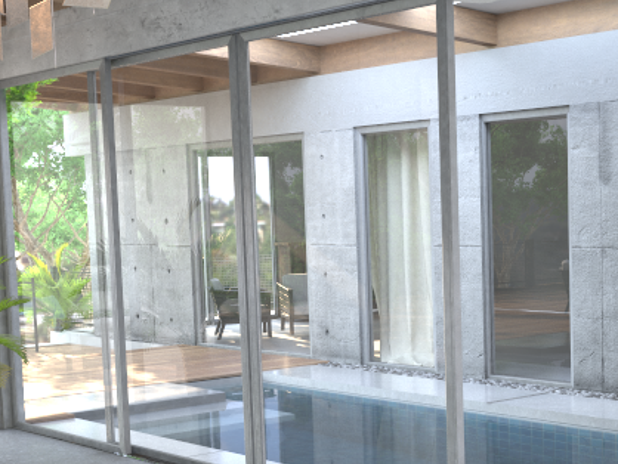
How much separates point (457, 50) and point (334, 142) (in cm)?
555

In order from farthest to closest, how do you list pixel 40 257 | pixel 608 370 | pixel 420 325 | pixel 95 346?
pixel 608 370
pixel 40 257
pixel 95 346
pixel 420 325

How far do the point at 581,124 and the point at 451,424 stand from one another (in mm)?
5243

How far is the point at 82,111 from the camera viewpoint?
9417 millimetres

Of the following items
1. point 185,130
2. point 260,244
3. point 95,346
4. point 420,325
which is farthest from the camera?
point 95,346

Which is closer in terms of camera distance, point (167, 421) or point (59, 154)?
point (167, 421)

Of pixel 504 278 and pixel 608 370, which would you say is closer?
pixel 608 370

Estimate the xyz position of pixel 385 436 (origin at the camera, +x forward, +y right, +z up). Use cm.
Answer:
(704, 41, -111)

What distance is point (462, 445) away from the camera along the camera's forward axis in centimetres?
659

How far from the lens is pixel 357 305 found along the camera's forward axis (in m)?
7.19

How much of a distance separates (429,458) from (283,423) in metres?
1.30

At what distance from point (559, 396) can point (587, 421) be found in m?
1.04

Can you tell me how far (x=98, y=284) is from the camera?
9.35 metres

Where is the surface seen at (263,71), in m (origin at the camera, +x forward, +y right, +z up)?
(7.79, -0.26, 0.93)

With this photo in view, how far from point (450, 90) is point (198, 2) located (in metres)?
2.14

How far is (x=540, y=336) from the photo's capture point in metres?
11.8

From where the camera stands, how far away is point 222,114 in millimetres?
8155

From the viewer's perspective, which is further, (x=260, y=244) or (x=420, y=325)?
(x=260, y=244)

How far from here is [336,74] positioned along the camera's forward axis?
7.25 m

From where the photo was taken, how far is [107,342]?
9298 millimetres

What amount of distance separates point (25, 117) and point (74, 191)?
3.02 ft

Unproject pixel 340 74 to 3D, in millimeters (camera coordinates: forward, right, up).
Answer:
(7221, 176, 849)

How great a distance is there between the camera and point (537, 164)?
1174 cm
